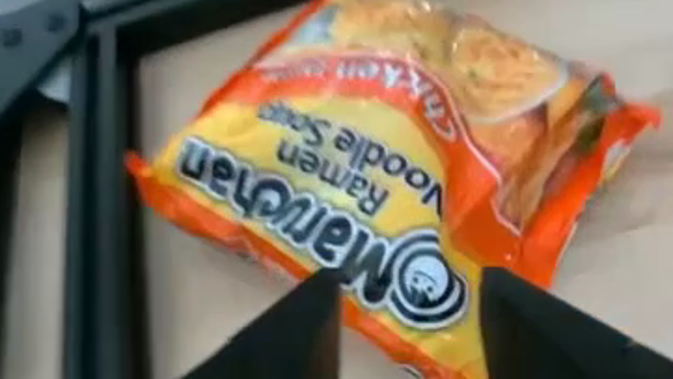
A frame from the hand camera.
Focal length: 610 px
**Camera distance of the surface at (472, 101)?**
approximately 0.193 m

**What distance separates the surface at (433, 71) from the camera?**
approximately 0.194 m

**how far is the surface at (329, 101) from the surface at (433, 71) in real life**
approximately 0.035 m

